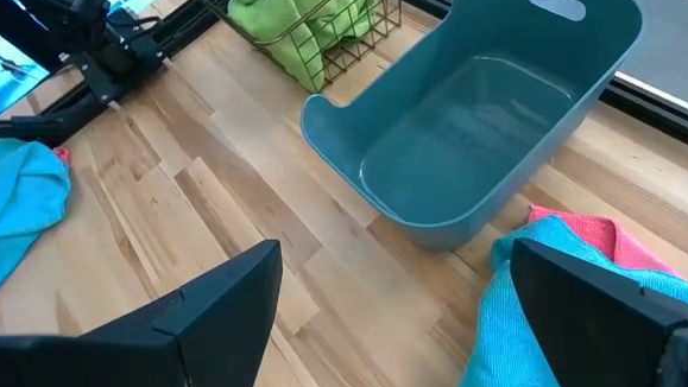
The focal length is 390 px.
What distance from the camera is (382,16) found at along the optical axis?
54.7 cm

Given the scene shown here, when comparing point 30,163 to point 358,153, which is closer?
point 358,153

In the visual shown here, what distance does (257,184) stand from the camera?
1.585 feet

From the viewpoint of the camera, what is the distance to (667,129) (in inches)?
14.05

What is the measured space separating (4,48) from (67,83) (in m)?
0.377

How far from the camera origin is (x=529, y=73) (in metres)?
0.429

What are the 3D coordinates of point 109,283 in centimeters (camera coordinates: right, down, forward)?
(-28.2, 10.8, 48.2)

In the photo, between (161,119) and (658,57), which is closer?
(161,119)

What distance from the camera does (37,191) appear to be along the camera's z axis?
1.831 feet

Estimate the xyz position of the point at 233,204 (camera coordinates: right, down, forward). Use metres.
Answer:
(-0.134, 0.014, 0.480)

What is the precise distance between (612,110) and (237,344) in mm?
447

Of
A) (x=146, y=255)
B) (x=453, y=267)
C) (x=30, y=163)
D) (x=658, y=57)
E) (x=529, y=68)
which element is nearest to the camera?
(x=453, y=267)

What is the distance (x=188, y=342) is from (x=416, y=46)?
39.9cm

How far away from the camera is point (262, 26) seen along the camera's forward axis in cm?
45.9

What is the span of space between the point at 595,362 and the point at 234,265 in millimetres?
77

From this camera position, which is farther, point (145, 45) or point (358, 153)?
point (145, 45)

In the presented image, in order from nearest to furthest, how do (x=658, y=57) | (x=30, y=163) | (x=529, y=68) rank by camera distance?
(x=529, y=68)
(x=30, y=163)
(x=658, y=57)

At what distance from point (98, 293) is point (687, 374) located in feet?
1.827

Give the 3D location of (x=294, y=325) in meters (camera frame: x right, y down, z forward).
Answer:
(-0.049, 0.132, 0.389)

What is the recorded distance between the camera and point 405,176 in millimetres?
422

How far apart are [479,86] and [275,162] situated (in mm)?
264

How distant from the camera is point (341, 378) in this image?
35.3 cm

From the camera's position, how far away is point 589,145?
0.377m
